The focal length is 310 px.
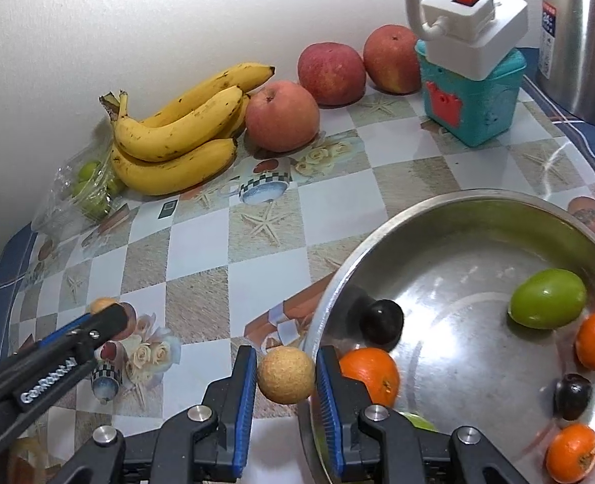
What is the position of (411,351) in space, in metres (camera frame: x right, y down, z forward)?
(0.073, 0.067, 0.177)

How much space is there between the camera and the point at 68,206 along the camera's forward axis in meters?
0.327

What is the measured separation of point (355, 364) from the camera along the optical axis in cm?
15.3

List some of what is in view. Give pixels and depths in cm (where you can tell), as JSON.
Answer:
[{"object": "steel kettle", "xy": [587, 24]}, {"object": "green fruit", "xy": [547, 299], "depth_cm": 13.6}, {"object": "white plug adapter", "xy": [473, 28]}, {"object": "teal box", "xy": [471, 99], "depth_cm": 19.9}]

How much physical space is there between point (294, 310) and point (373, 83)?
0.930 ft

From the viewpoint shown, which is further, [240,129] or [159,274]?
[240,129]

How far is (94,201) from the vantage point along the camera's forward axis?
33.7cm

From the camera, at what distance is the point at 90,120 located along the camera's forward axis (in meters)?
0.377

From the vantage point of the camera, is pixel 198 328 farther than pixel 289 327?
Yes

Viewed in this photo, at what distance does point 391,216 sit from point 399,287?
0.060 m

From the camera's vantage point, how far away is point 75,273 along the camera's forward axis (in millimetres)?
326

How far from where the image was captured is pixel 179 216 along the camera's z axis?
30.2cm

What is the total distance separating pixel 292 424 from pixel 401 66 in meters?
0.332

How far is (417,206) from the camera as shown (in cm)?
19.0

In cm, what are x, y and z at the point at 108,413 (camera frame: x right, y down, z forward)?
(-17.6, 15.5, 21.6)

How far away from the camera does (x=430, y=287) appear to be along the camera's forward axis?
0.192 m

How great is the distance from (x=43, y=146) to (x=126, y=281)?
13.86 inches

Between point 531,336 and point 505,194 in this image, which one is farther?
point 505,194
